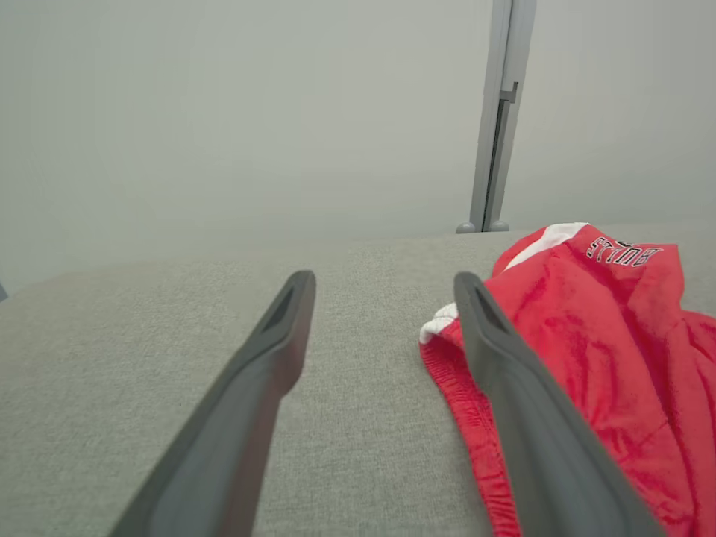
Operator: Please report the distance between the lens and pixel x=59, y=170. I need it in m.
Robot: 0.68 metres.
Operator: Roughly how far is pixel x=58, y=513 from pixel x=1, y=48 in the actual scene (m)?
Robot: About 0.72 metres, straight-line.
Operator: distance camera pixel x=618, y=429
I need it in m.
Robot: About 0.17 metres from the camera.
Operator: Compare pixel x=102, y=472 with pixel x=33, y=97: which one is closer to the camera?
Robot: Pixel x=102, y=472 is in front.
